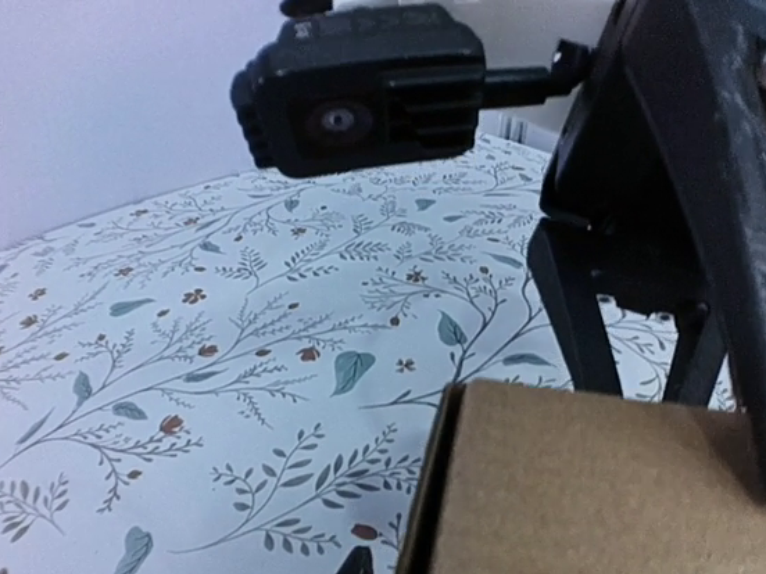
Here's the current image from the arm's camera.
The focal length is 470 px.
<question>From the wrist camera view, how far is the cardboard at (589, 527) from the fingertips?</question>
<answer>About 57 mm.</answer>
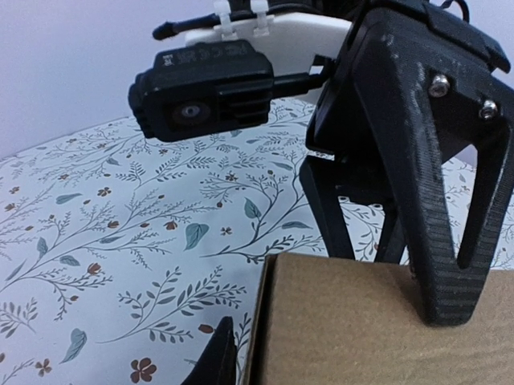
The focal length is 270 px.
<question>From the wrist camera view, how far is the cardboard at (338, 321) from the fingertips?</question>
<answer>About 44 mm.</answer>
